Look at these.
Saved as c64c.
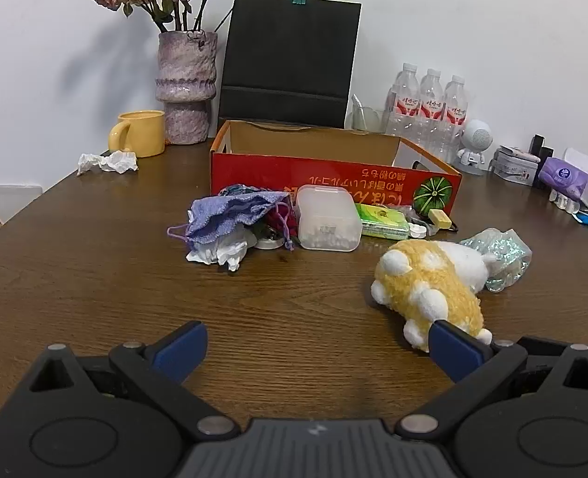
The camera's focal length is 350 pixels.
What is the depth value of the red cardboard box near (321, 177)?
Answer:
In camera coordinates, the red cardboard box near (321, 177) has a depth of 41.5 centimeters.
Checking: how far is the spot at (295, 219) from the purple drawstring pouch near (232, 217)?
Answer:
The straight-line distance between the spot at (295, 219) and the purple drawstring pouch near (232, 217) is 8.2 centimeters.
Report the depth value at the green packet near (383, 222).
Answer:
Seen from the camera, the green packet near (383, 222) lies at a depth of 39.1 centimeters.
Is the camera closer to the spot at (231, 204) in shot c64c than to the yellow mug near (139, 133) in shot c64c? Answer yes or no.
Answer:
Yes.
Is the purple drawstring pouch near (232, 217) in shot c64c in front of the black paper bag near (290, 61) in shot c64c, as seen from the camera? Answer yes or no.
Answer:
Yes.
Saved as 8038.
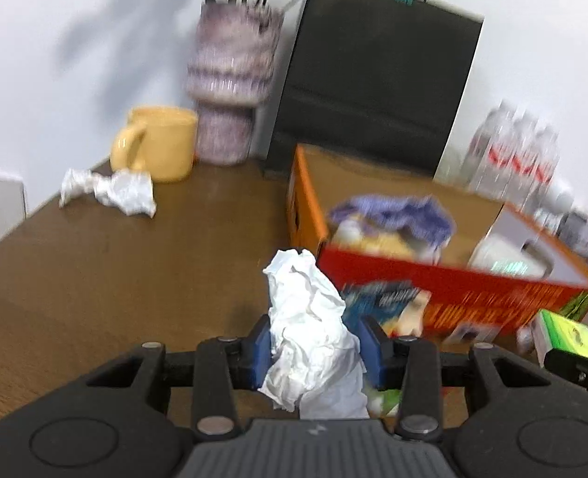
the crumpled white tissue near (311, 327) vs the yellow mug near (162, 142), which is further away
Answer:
In this photo, of the crumpled white tissue near (311, 327) and the yellow mug near (162, 142), the more distant one is the yellow mug.
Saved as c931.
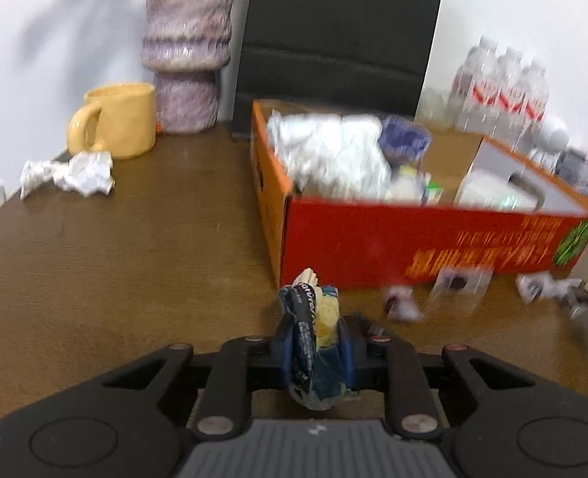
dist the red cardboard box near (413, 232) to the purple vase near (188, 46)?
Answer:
Measured point to point, the red cardboard box near (413, 232) and the purple vase near (188, 46) are 37.5 centimeters apart.
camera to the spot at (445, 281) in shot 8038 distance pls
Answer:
The spot at (445, 281) in shot 8038 has a depth from the camera of 23.2 centimeters.
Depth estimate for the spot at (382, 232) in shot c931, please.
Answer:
The estimated depth of the spot at (382, 232) in shot c931 from the camera is 20.2 centimeters.
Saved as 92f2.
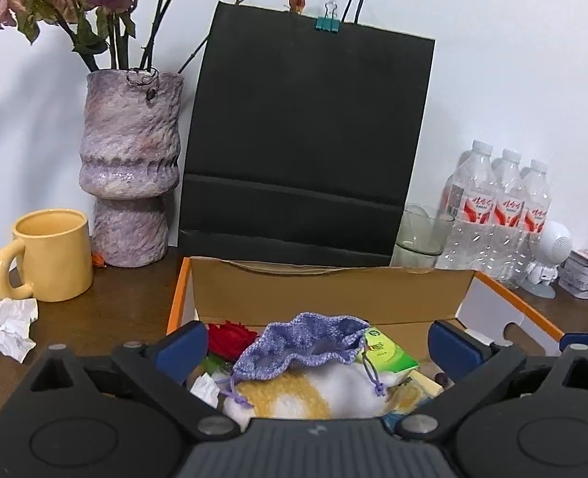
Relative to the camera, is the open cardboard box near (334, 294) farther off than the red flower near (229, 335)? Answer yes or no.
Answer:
Yes.
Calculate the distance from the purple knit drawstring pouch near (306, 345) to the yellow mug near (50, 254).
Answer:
From the purple knit drawstring pouch near (306, 345) to the yellow mug near (50, 254) it is 28.1 centimeters.
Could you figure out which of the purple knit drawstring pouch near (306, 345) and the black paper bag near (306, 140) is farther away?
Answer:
Between the purple knit drawstring pouch near (306, 345) and the black paper bag near (306, 140), the one lying at greater depth is the black paper bag.
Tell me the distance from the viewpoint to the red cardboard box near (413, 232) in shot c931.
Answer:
The distance from the camera to the red cardboard box near (413, 232) in shot c931 is 20.7 centimeters.
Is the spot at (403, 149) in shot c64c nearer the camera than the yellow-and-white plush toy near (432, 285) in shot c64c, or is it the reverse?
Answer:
Measured from the camera, the closer of the spot at (403, 149) in shot c64c and the yellow-and-white plush toy near (432, 285) in shot c64c is the yellow-and-white plush toy near (432, 285) in shot c64c.
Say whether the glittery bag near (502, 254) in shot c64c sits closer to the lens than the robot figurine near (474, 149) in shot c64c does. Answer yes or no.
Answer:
Yes.
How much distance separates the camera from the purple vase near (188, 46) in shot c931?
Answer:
From where the picture was taken, the purple vase near (188, 46) in shot c931 is about 39.1 centimeters away.
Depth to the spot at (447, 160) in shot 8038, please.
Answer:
The z-distance from the camera to the spot at (447, 160) in shot 8038 is 58.8 centimeters.
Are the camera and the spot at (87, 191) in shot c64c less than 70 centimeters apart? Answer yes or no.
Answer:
Yes.
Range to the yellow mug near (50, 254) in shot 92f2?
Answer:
The depth at the yellow mug near (50, 254) in shot 92f2 is 29.2 centimeters.
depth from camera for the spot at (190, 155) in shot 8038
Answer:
The z-distance from the camera to the spot at (190, 155) in shot 8038 is 43.8 centimeters.
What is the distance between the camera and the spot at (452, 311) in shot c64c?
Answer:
From the lens, the spot at (452, 311) in shot c64c is about 21.1 centimeters away.
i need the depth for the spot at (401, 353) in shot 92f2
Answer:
The camera is separated from the spot at (401, 353) in shot 92f2 by 29.3 centimeters.
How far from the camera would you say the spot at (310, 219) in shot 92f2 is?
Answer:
The camera sees the spot at (310, 219) in shot 92f2 at a depth of 39.7 centimeters.
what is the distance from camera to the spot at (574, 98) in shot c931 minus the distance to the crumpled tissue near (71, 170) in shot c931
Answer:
Compared with the crumpled tissue near (71, 170) in shot c931, the spot at (574, 98) in shot c931 is farther from the lens by 23.0 centimeters.
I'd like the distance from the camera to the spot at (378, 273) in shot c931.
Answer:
In camera coordinates, the spot at (378, 273) in shot c931 has a depth of 22.5 centimeters.
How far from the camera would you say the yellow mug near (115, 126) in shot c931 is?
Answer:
The yellow mug near (115, 126) in shot c931 is at a depth of 35.4 centimeters.
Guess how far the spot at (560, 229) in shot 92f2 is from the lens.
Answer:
The spot at (560, 229) in shot 92f2 is at a depth of 48.0 centimeters.
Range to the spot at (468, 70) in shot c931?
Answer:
Measured from the camera, the spot at (468, 70) in shot c931 is 49.8 centimeters away.
